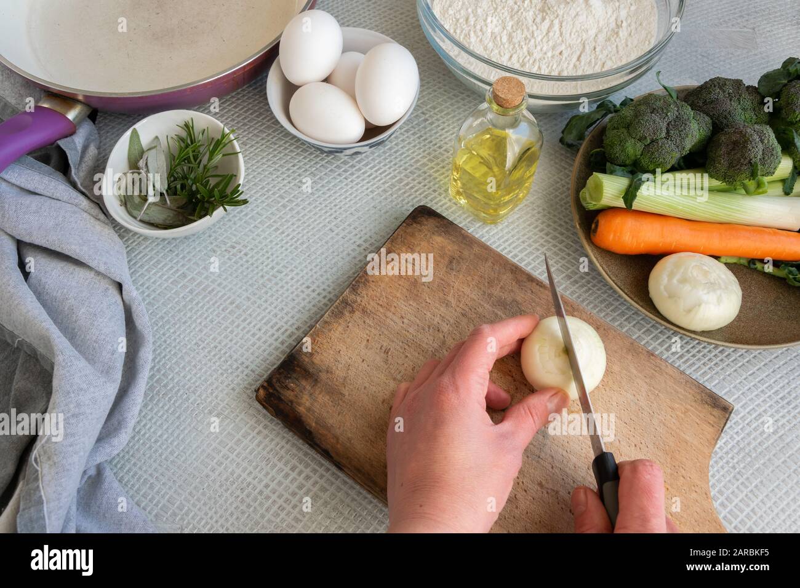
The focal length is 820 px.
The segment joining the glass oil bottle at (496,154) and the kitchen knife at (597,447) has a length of 23.3 cm.
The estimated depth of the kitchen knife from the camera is 51.7 cm.
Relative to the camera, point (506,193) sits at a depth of 62.3 cm.
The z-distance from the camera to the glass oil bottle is 61.9 cm.
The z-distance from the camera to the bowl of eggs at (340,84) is 64.2 cm.
